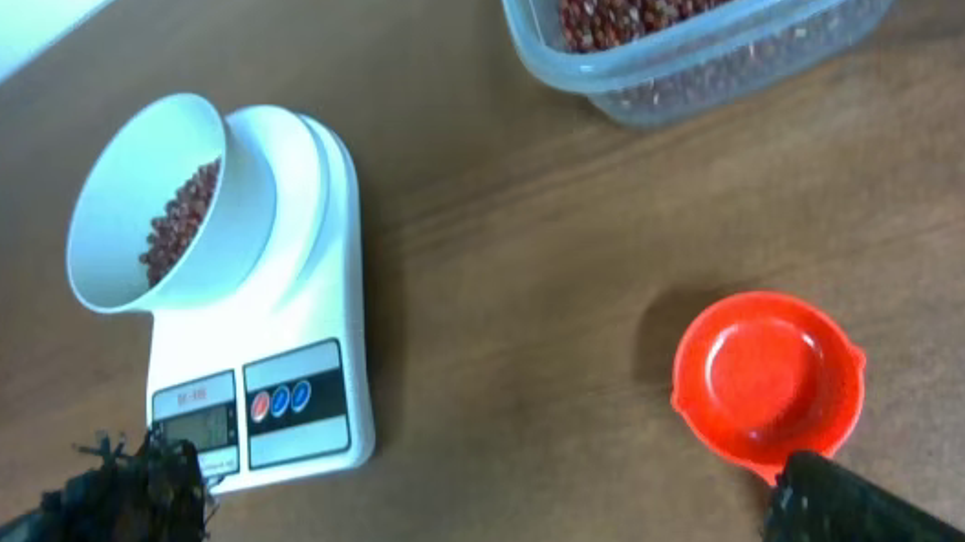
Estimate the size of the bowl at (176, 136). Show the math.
Physical size ~ 11.0 cm
Edges: (108, 312), (229, 131)
Size in the image = sqrt((229 - 108)**2 + (312 - 131)**2) = 218 px
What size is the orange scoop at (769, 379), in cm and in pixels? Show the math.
Physical size ~ 5.9 cm
Edges: (720, 453), (816, 310)
Size in the image = sqrt((816 - 720)**2 + (453 - 310)**2) = 172 px
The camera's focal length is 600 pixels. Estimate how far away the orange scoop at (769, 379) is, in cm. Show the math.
Depth = focal length * physical size / size in the image = 600 * 5.9 / 172 = 20.6 cm
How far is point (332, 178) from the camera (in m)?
0.332
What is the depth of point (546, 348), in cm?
26.9
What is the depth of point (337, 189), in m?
0.329
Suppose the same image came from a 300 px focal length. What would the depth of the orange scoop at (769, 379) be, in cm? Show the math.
Depth = focal length * physical size / size in the image = 300 * 5.9 / 172 = 10.3 cm
